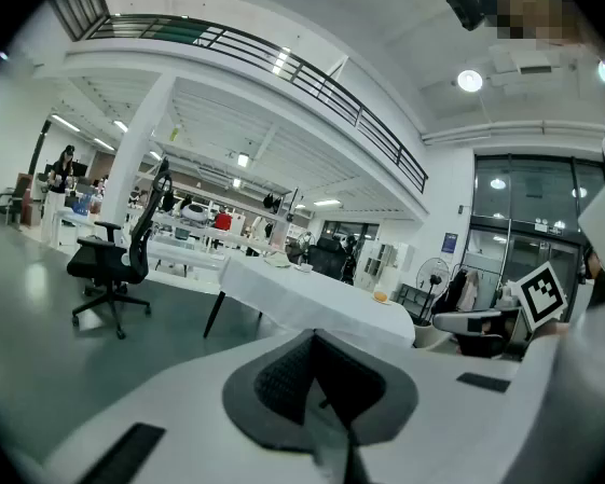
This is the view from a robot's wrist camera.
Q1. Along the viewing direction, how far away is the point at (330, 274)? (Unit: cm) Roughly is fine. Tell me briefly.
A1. About 196 cm.

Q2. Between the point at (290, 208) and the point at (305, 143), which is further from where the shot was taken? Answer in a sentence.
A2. That's the point at (305, 143).

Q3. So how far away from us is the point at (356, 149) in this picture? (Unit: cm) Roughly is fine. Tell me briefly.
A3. About 219 cm.

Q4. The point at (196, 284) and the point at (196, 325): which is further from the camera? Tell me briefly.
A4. Probably the point at (196, 284).

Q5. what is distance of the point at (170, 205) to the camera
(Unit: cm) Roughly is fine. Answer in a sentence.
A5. The camera is 185 cm from the point at (170, 205).

